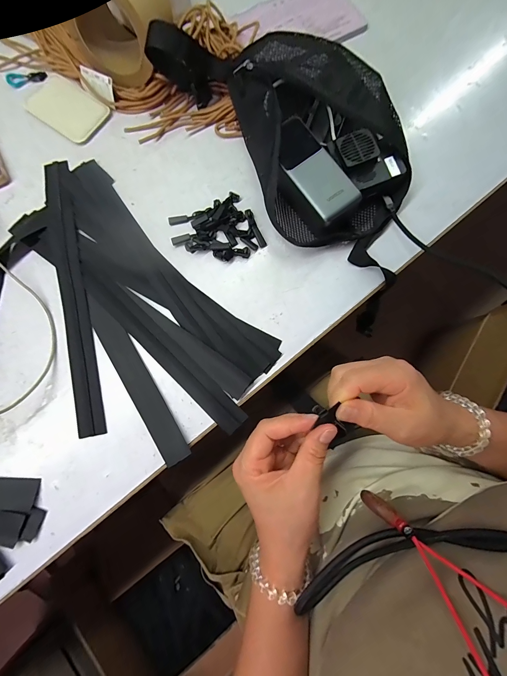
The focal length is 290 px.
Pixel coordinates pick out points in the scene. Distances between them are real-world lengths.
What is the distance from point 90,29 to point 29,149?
6.42 inches

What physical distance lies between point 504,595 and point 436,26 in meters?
0.657

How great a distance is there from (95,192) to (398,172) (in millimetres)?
374

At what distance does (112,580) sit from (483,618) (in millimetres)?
793

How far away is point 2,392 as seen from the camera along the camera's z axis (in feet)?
1.076

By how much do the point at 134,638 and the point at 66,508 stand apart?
58.9cm

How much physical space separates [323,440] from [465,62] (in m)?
0.573

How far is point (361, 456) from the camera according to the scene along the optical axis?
331 millimetres

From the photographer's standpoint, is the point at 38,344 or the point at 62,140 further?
the point at 62,140

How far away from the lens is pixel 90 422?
32.1cm

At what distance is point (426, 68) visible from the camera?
1.377 ft

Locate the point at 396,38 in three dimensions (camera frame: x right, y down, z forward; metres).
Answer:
(0.211, -0.443, 0.424)

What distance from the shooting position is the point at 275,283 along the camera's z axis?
0.357 metres

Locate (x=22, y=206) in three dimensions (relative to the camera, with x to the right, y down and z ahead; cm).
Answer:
(-29.5, -16.7, 36.5)

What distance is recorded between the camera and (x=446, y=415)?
0.240 metres

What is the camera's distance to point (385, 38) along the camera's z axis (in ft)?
1.403

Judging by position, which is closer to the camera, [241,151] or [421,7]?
[241,151]

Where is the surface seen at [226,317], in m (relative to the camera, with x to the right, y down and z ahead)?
(-0.032, -0.025, 0.344)

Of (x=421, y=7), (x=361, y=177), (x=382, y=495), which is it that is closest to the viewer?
(x=382, y=495)

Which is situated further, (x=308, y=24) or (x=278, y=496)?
(x=308, y=24)

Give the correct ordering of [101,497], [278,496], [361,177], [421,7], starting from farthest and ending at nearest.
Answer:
[421,7]
[361,177]
[101,497]
[278,496]

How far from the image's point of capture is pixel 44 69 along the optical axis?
400 mm

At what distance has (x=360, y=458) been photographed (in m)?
0.330
